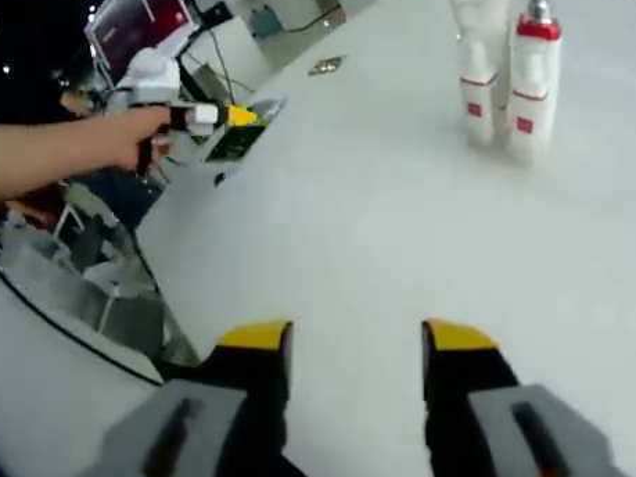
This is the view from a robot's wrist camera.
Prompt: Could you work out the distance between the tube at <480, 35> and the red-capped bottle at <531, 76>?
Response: ~6.0cm

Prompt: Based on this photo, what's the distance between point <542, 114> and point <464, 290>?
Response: ~15.3cm

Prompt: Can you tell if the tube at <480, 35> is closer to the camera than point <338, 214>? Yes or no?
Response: yes

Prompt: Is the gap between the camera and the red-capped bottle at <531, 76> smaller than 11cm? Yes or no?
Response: no

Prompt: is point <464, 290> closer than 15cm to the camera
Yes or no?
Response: no

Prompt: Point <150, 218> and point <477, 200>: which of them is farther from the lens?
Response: point <150, 218>

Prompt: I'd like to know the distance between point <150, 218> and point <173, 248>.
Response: ~14.1cm

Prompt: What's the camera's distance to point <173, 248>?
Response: ~38.8cm

